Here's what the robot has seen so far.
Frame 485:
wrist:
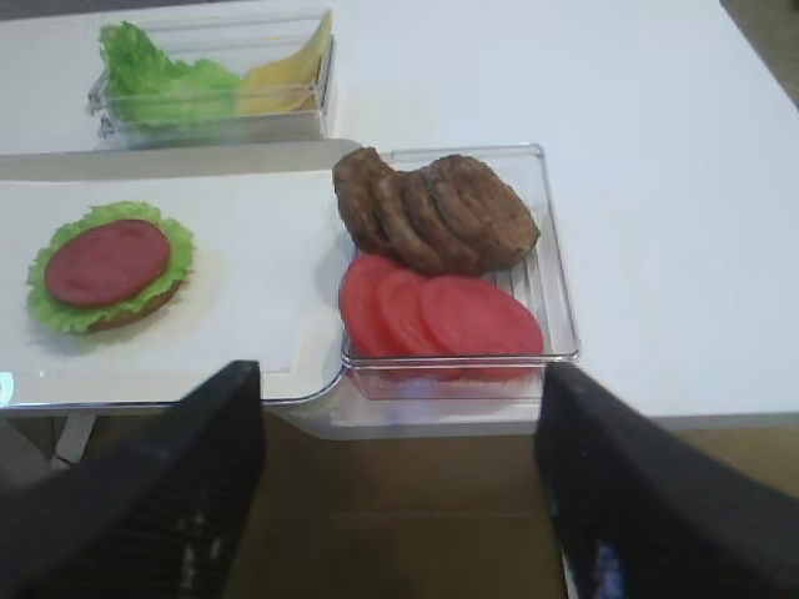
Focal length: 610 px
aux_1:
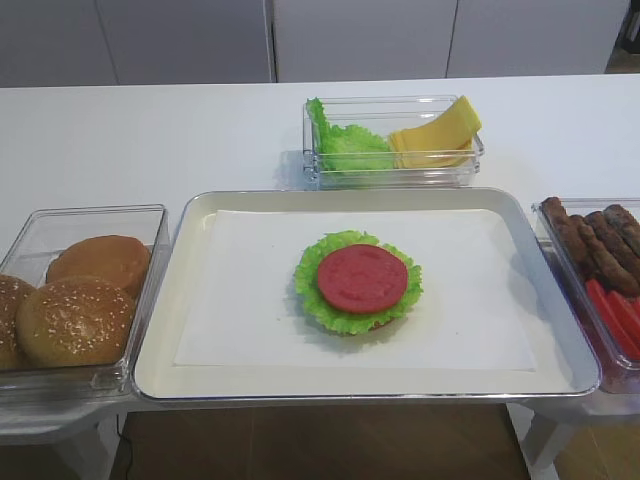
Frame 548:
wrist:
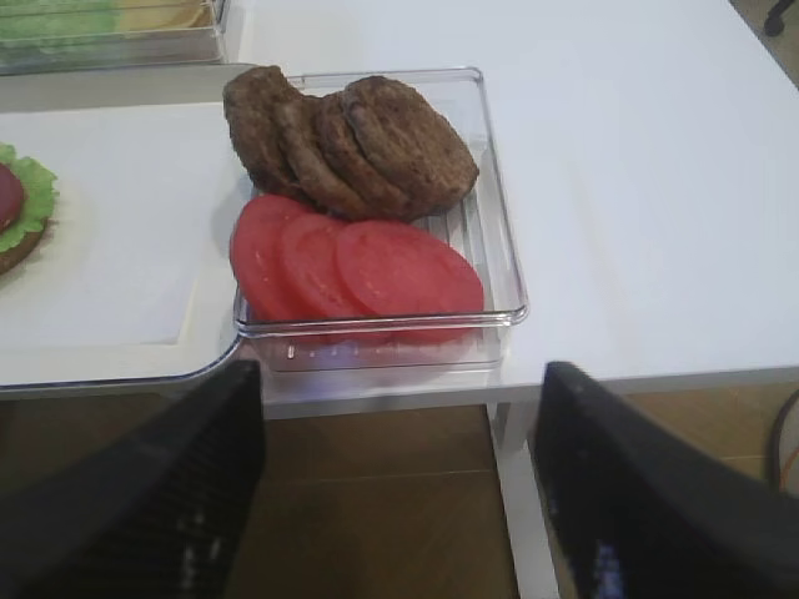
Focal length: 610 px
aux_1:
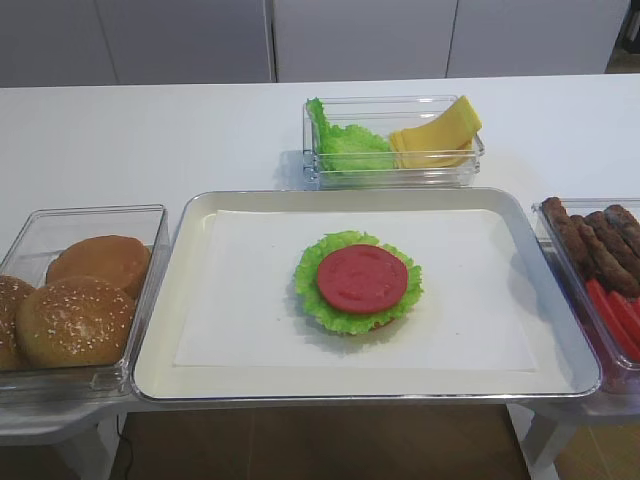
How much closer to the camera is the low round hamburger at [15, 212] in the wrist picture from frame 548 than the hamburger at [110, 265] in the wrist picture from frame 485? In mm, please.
82
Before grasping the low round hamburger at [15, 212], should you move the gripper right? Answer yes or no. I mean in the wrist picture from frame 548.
No.
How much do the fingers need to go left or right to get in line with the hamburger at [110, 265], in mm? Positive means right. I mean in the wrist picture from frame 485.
-201
